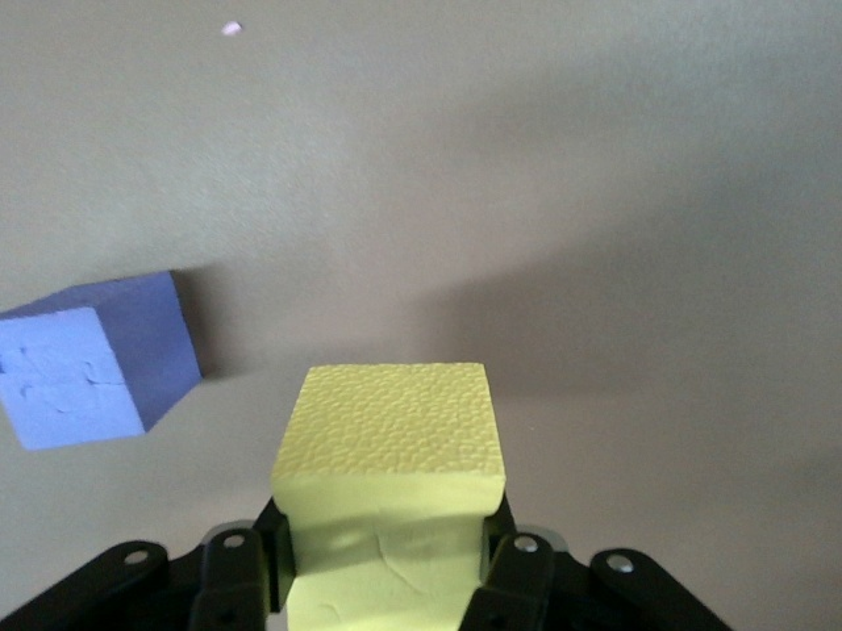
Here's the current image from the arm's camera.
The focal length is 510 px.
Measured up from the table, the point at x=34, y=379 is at 2 inches.
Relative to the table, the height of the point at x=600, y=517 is 0 inches.
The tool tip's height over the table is 5 inches.
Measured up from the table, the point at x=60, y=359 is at 2 inches.
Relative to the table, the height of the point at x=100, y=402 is 2 inches.
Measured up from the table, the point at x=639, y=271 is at 0 inches.
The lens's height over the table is 10 inches.
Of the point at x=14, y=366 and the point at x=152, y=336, the point at x=14, y=366 is higher.
